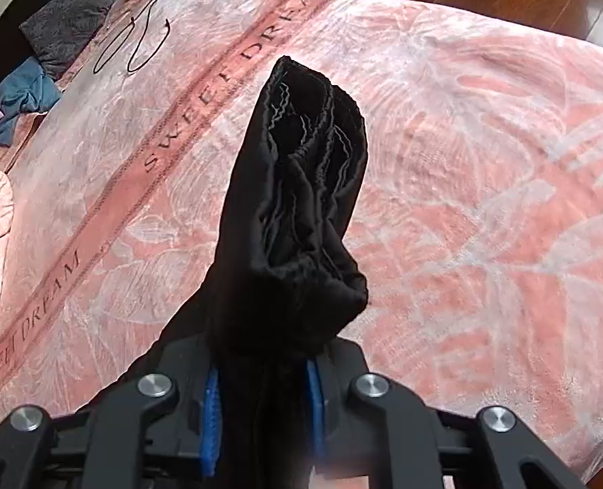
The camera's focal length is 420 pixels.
Input: distance camera the blue garment seen at x=25, y=99
Measure in cm. Round it. Tell me briefly.
Output: Maybe 122 cm.
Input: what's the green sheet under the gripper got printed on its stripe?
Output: the sheet is pink, not green; the stripe says SWEET DREAM
Input: What's the z-distance of the surface at x=522, y=246 from the camera in cm? Round it. Tell me briefly.
Output: Roughly 23 cm from the viewpoint.
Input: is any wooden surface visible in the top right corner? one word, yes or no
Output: yes
Input: Determine whether the bed seen at x=533, y=167 or the grey pillow seen at x=69, y=21 is closer to the camera. Tell me briefly.
Output: Should be the bed.
Input: dist the surface at x=534, y=396 to the blue garment seen at x=25, y=99 in cm? Round it. Tell me briefly.
Output: ~165 cm
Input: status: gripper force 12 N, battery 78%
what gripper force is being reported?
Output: 12 N
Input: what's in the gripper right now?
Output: folded black fabric
